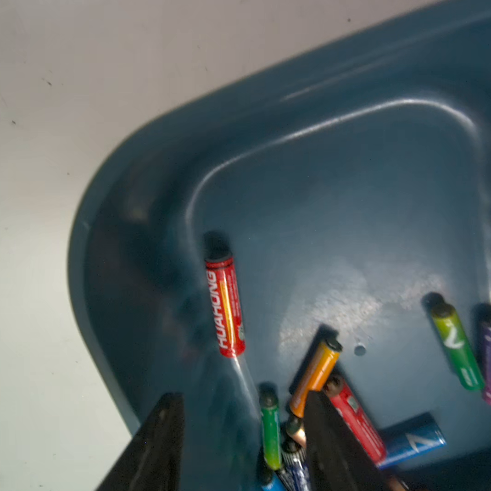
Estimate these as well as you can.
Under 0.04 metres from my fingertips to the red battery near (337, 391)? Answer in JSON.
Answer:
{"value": false}
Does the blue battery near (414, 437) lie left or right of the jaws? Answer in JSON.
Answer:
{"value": "right"}
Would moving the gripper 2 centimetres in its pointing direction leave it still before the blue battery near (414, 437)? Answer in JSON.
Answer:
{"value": true}
